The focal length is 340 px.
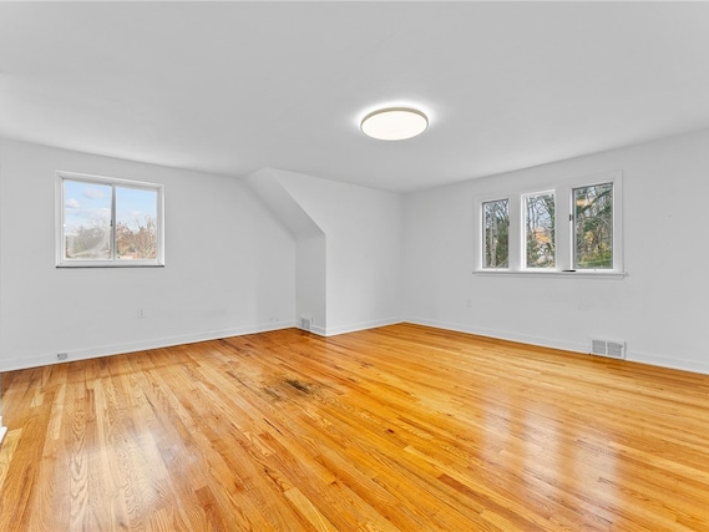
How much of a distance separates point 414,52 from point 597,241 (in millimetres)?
3362

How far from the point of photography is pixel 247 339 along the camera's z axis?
475cm

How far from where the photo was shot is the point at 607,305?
3.85 meters

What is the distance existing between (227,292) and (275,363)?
172 centimetres

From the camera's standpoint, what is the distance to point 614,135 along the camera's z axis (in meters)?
3.35

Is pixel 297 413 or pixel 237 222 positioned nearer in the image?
pixel 297 413

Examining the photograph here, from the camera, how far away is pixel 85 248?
154 inches

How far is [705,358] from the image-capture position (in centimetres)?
325

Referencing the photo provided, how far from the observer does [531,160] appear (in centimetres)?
413

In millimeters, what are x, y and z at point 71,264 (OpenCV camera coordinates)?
(-3172, -15, 3759)

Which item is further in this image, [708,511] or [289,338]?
[289,338]

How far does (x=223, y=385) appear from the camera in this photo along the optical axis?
118 inches

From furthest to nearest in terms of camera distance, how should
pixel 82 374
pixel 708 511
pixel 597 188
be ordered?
pixel 597 188 → pixel 82 374 → pixel 708 511

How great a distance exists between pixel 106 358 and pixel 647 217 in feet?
20.2

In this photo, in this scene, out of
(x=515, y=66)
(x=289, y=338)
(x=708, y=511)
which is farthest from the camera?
(x=289, y=338)

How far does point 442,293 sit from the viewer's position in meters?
5.58

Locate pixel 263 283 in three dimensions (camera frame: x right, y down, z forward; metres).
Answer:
(-1.42, 0.27, 5.26)

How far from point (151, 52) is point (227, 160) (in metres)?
2.12

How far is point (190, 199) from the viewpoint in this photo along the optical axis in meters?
4.58

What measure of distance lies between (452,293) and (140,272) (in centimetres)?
445

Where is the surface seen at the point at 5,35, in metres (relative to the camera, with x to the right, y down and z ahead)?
(-1.96, -1.29, 1.88)

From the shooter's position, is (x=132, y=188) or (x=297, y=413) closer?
(x=297, y=413)

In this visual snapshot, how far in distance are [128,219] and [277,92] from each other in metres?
2.93
